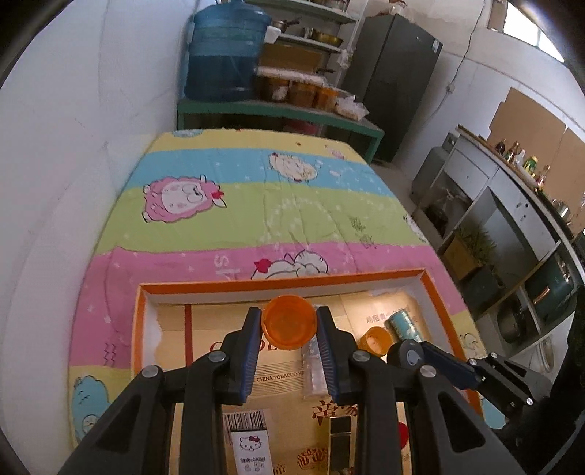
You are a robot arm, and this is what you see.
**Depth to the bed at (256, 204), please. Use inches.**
11.5 inches

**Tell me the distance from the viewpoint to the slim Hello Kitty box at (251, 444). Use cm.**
10.9 centimetres

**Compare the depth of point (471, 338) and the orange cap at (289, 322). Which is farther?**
point (471, 338)

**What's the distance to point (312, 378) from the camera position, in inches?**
5.7 inches

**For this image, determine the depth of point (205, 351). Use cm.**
15.8 centimetres

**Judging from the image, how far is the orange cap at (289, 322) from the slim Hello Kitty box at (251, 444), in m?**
0.094 metres

